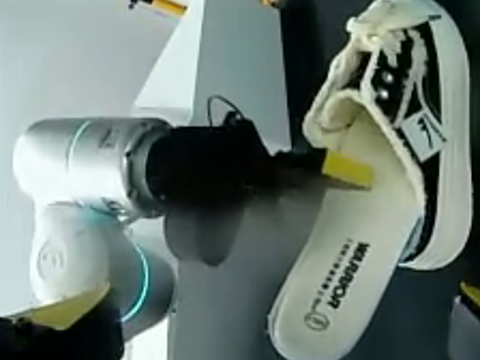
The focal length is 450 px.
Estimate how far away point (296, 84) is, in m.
0.631
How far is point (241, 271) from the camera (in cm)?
61.4
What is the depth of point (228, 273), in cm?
64.5
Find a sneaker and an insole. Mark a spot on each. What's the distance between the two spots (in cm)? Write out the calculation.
Sneaker: at (399, 71), depth ≈ 33.9 cm
Insole: at (356, 247), depth ≈ 30.7 cm
Gap in the image plane ≈ 13.3 cm
Depth gap = 33.9 − 30.7 = 3.2 cm
Total distance = √(gap in the image plane² + depth gap²) = √(13.3² + 3.2²) = 13.7 cm
